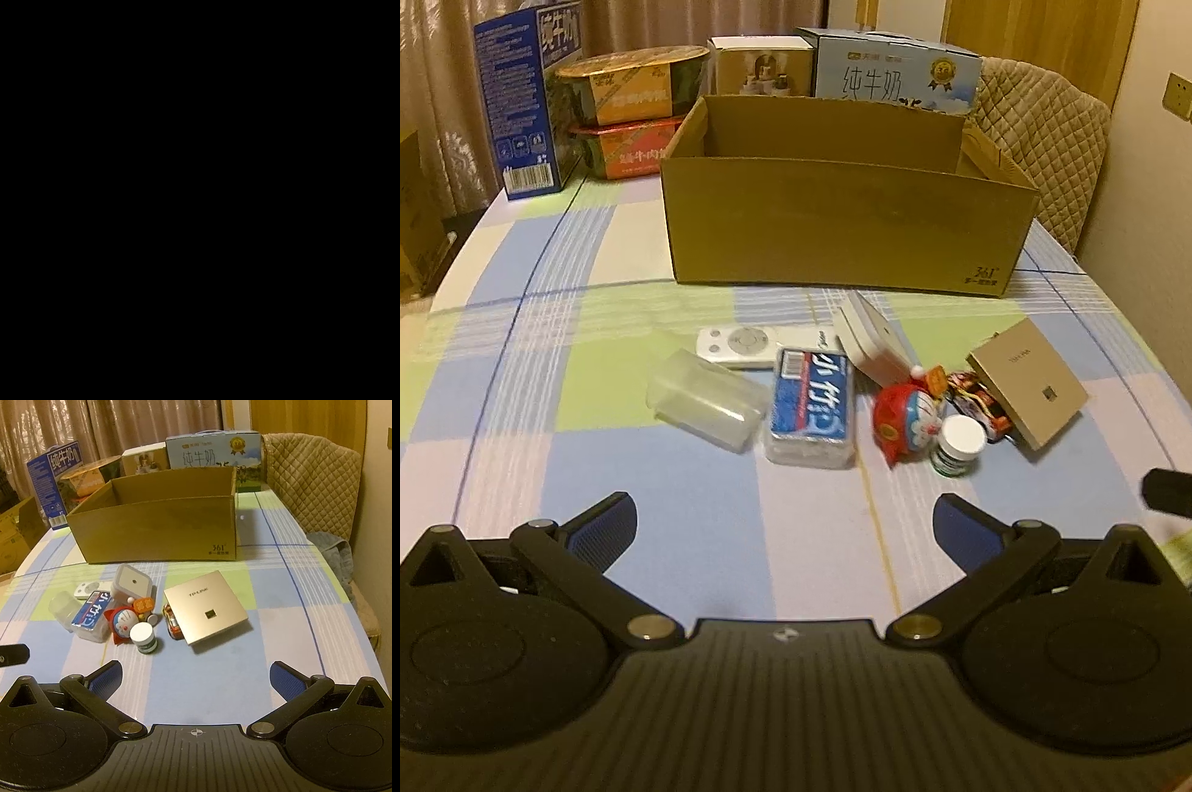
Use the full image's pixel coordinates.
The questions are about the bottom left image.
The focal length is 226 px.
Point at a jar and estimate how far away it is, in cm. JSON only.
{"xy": [142, 638], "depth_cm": 27.6}
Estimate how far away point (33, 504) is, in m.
1.004
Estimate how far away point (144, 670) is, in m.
0.281
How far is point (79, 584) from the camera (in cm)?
42.7
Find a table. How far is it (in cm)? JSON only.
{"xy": [287, 611], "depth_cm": 31.7}
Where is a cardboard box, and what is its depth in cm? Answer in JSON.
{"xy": [160, 520], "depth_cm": 36.3}
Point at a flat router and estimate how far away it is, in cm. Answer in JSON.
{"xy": [206, 611], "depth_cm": 29.2}
